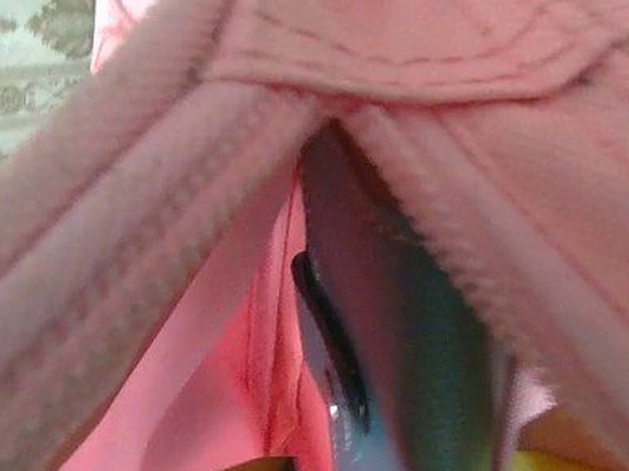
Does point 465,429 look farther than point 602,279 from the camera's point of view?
Yes

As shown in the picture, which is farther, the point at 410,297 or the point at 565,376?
the point at 410,297

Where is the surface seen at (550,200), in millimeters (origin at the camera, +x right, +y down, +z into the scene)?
(26, -4, 68)

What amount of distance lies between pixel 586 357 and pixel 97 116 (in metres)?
0.06

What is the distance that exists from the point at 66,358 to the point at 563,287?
53 mm

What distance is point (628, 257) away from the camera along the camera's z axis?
0.06 m

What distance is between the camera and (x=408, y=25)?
0.08 metres

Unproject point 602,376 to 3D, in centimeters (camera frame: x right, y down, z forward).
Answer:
(3.1, 1.5, 6.4)

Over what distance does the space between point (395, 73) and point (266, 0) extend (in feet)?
0.06

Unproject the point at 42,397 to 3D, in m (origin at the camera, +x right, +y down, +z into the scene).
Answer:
(-0.027, 0.016, 0.066)

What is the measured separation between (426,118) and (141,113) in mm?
32

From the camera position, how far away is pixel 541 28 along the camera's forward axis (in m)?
0.07

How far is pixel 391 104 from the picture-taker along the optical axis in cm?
7.5

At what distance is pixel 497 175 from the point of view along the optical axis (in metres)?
0.07

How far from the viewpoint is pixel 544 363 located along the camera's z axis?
0.07 metres

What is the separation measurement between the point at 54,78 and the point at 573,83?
52.4 cm

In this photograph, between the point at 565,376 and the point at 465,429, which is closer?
the point at 565,376

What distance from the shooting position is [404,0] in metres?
0.08

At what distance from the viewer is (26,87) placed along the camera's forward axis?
0.52 meters

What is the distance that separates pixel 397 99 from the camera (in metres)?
0.07
